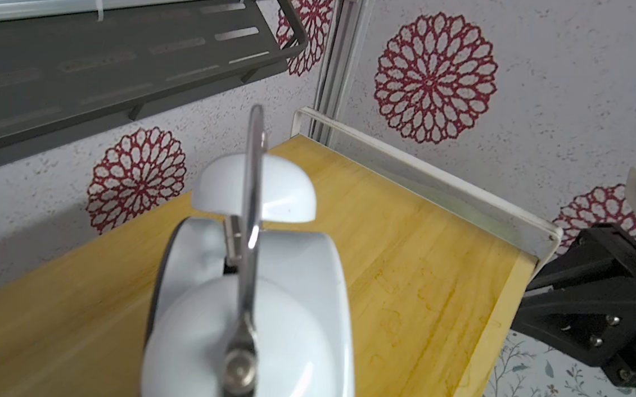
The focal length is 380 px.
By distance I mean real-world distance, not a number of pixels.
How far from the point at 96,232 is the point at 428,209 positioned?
0.40 metres

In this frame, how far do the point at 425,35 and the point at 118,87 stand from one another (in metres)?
0.58

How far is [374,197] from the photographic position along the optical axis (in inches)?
11.25

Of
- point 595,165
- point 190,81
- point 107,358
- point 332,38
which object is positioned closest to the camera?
point 107,358

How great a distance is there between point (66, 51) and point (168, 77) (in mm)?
82

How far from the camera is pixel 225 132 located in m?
0.57

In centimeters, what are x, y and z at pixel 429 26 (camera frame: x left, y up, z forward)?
(-18.5, 27.7, 72.2)

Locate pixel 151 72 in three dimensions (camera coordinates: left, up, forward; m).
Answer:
(0.146, 0.102, 0.317)

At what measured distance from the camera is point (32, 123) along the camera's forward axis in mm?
240

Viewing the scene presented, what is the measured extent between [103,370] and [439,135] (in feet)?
2.41

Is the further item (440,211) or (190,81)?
(190,81)

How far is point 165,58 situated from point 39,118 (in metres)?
0.12

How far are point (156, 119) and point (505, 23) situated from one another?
1.810ft

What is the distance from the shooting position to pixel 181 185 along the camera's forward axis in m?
0.55

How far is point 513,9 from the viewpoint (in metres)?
0.65

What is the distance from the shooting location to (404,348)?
0.629 ft

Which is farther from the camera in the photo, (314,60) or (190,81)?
(314,60)

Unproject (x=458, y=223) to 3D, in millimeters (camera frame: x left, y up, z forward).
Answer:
(-95, -18, 286)

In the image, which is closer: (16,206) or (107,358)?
(107,358)

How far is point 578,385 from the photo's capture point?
0.64 meters

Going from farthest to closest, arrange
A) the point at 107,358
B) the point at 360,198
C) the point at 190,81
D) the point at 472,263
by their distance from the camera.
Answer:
the point at 190,81, the point at 360,198, the point at 472,263, the point at 107,358

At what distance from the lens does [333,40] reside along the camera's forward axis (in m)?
0.78

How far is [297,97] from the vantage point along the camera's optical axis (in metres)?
0.70
